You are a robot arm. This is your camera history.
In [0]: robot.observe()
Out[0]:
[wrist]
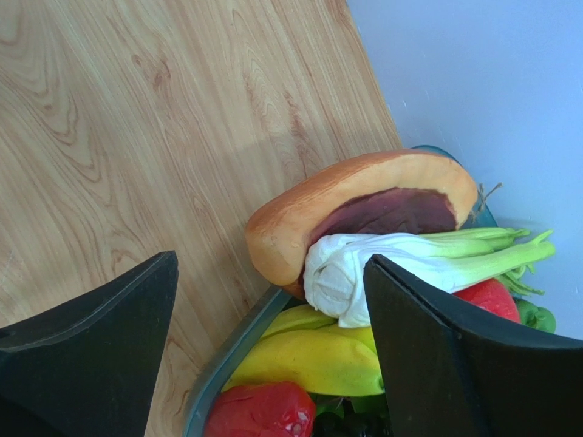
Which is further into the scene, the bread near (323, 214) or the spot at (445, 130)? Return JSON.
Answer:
{"value": "spot at (445, 130)"}
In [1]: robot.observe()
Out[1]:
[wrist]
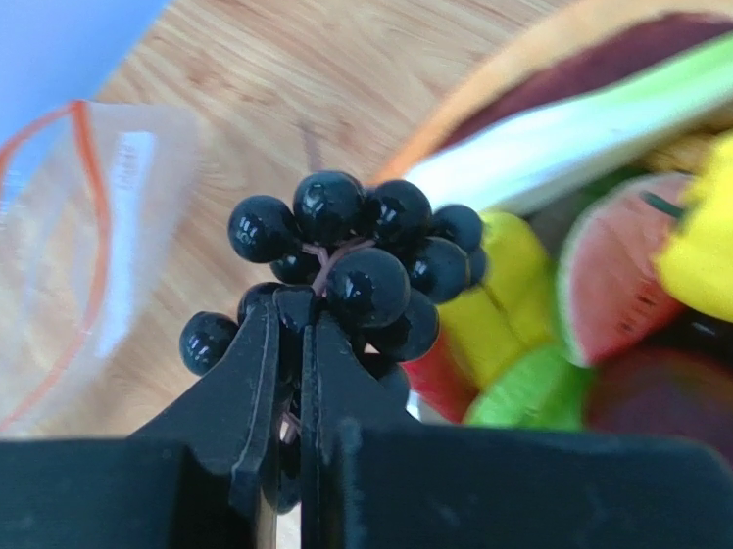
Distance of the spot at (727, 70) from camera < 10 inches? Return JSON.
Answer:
{"value": false}
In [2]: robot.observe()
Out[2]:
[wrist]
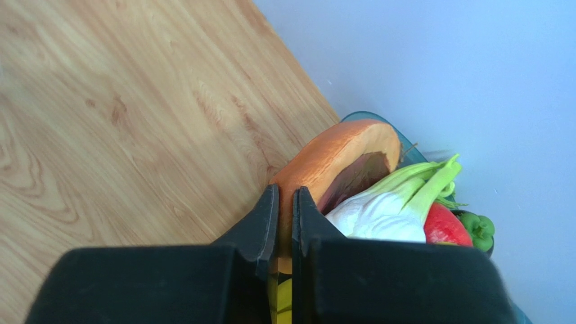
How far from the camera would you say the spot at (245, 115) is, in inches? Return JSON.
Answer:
{"value_in": 13.0}
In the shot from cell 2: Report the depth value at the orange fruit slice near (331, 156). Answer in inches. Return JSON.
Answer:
{"value_in": 6.0}
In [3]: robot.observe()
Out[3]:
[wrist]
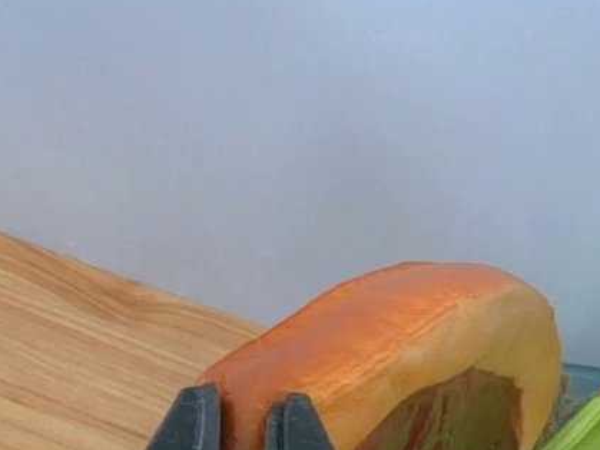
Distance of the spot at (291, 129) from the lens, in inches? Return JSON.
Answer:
{"value_in": 16.6}
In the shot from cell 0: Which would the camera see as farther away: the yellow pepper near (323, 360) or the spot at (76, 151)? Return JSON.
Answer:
{"value": "spot at (76, 151)"}
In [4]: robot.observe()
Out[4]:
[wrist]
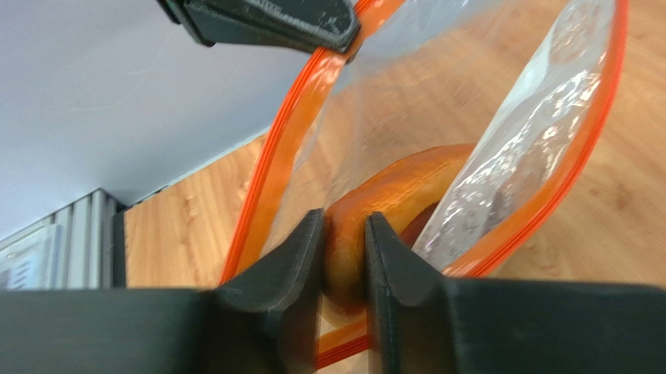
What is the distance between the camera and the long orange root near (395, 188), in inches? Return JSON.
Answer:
{"value_in": 5.7}
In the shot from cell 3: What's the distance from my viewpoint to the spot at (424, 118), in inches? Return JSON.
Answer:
{"value_in": 15.3}
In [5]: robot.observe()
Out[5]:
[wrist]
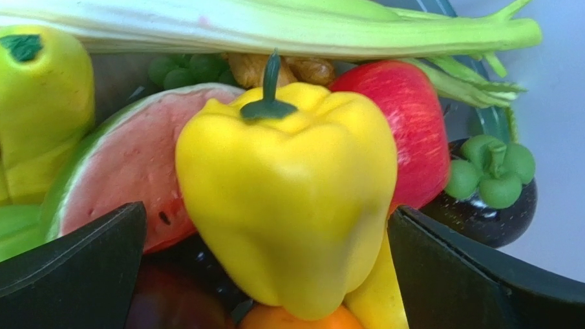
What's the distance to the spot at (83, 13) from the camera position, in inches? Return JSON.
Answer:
{"value_in": 5.1}
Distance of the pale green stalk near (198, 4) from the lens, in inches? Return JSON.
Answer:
{"value_in": 6.2}
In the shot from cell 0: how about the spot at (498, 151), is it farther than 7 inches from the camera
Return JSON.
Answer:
{"value": true}
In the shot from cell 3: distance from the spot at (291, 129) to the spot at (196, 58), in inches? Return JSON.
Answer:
{"value_in": 2.1}
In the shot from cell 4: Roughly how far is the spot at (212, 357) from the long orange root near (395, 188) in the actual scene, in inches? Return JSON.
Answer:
{"value_in": 4.4}
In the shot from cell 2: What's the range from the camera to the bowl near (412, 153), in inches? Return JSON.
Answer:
{"value_in": 14.1}
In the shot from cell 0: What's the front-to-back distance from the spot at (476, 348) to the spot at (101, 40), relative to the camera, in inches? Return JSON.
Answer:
{"value_in": 8.0}
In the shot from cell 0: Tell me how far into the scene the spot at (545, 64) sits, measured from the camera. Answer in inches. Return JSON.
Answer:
{"value_in": 13.0}
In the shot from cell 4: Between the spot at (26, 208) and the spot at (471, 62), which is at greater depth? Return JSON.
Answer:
{"value": "spot at (26, 208)"}
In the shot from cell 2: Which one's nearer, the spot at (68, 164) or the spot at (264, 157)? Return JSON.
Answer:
{"value": "spot at (68, 164)"}
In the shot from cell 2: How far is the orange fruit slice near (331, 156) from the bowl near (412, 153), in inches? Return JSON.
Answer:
{"value_in": 9.7}
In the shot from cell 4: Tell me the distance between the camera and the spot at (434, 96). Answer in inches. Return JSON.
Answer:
{"value_in": 17.3}
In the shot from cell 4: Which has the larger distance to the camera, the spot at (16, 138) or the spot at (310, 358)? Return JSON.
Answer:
{"value": "spot at (16, 138)"}
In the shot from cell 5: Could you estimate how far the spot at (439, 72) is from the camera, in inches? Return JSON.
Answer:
{"value_in": 9.0}
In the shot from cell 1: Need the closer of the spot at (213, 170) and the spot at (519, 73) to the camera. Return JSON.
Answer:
{"value": "spot at (519, 73)"}
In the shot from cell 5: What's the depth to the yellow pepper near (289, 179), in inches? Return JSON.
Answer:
{"value_in": 4.9}
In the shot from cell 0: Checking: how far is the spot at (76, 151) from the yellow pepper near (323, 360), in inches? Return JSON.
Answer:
{"value_in": 8.2}
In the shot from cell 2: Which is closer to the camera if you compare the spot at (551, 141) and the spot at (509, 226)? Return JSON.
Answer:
{"value": "spot at (551, 141)"}
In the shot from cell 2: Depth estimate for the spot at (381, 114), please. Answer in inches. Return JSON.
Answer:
{"value_in": 15.2}
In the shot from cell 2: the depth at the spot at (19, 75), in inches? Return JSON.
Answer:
{"value_in": 8.6}
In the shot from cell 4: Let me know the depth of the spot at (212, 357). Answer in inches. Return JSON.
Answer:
{"value_in": 1.6}
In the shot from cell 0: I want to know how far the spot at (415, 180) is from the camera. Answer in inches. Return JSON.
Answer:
{"value_in": 11.7}
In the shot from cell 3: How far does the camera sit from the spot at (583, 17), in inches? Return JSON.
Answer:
{"value_in": 13.2}
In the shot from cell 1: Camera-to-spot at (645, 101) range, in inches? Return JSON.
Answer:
{"value_in": 12.5}
